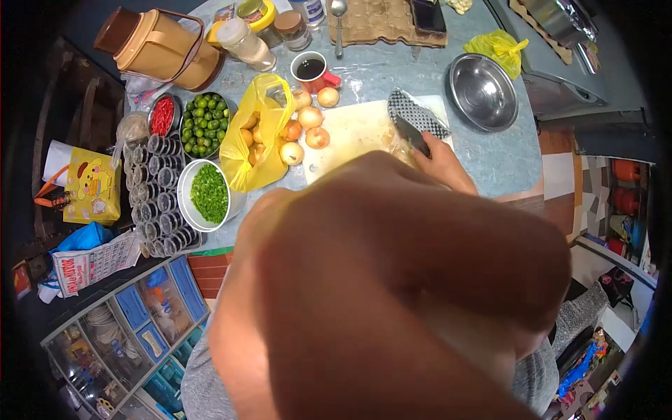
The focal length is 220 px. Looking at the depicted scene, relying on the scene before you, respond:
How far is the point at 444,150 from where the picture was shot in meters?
0.325

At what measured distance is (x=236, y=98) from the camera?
46.3cm

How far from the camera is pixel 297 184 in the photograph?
49.8 cm

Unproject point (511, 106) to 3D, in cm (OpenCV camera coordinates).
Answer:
(45.6, -28.3, 36.6)

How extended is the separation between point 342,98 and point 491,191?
0.442 m

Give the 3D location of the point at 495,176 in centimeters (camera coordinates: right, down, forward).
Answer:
(41.2, -10.0, 44.0)

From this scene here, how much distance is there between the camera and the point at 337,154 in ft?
1.488

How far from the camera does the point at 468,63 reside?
1.203 ft

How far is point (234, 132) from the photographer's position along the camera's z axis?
1.057 ft

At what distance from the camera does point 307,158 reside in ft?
1.539

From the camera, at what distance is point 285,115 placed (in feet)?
1.127

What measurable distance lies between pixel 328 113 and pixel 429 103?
0.232 m

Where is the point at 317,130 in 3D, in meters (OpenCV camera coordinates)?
(-0.039, -0.170, 0.413)

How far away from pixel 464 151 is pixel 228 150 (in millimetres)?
504

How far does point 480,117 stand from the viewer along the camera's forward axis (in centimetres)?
40.8

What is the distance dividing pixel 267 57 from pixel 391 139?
357mm
